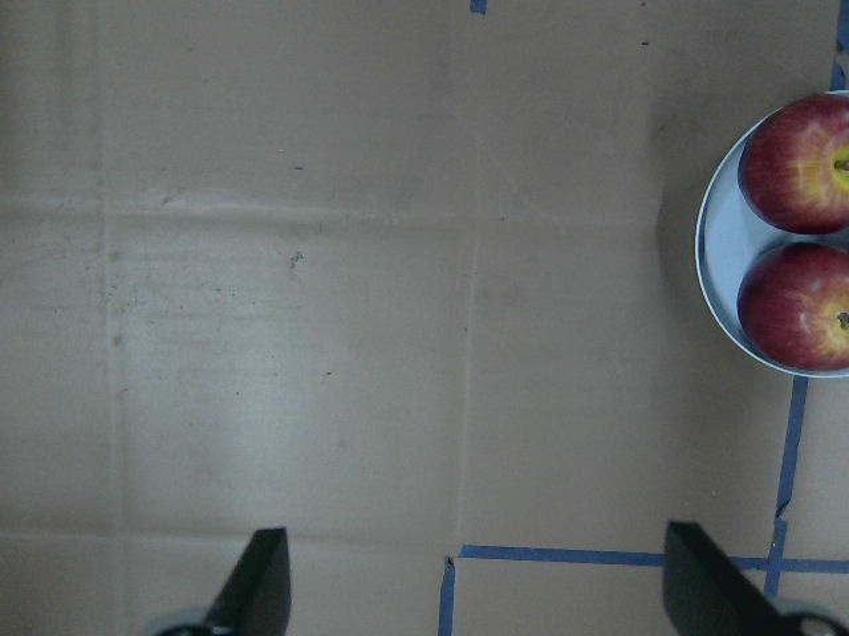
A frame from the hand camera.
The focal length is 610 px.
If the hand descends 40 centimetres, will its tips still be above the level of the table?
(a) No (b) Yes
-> (a)
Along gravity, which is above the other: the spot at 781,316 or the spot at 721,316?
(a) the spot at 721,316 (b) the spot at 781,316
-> (b)
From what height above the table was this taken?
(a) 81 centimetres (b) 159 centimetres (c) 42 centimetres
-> (c)
